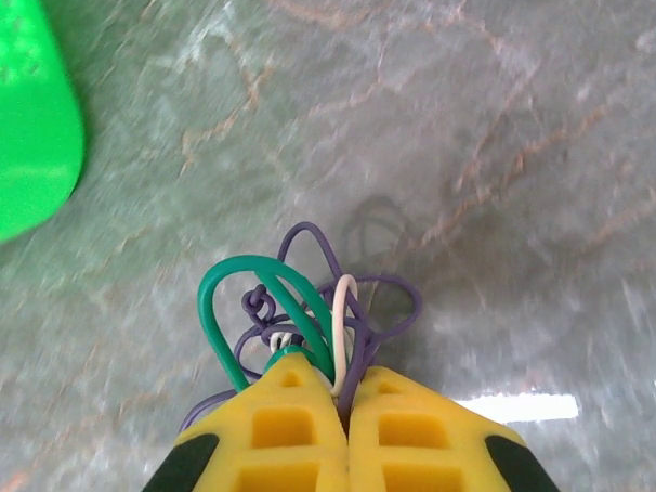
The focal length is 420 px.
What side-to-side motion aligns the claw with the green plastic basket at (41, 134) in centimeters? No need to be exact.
10 to the left
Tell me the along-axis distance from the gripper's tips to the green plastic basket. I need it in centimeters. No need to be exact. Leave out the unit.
6
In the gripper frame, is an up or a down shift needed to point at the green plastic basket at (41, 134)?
up
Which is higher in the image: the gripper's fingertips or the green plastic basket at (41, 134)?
the green plastic basket at (41, 134)
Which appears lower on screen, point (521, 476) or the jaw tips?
point (521, 476)
